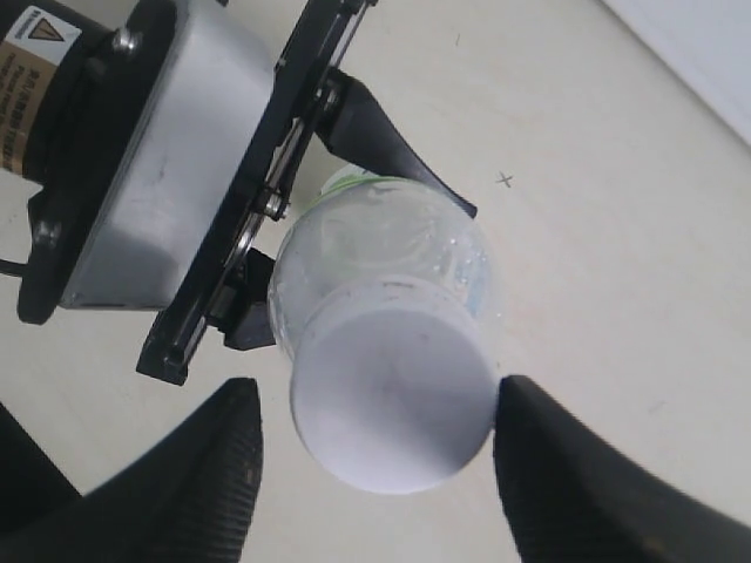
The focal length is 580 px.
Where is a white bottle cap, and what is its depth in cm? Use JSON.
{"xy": [394, 395], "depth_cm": 10.8}
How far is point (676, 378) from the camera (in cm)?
32.5
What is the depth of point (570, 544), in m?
0.081
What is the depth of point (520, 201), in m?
0.328
